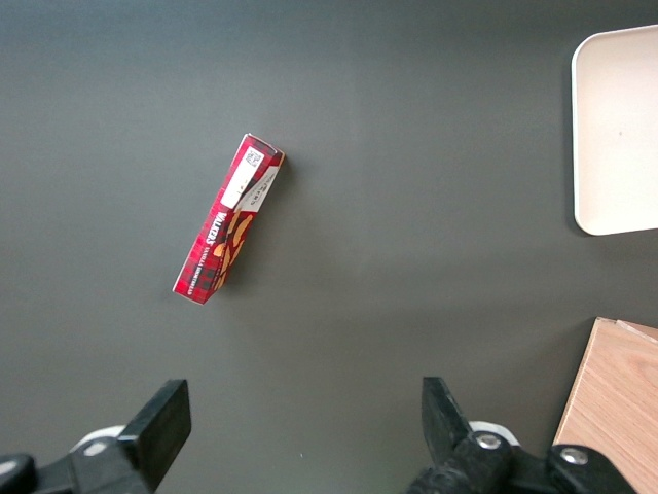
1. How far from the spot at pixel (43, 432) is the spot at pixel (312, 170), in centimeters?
Looks like 57.5 centimeters.
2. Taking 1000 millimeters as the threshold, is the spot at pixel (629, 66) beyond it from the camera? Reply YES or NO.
NO.
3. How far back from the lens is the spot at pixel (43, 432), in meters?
Roughly 0.612 meters.
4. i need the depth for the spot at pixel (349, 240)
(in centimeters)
It's about 57.1 centimeters away.
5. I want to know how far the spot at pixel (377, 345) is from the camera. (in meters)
About 0.596 meters from the camera.
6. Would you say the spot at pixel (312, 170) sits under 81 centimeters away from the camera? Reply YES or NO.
YES.
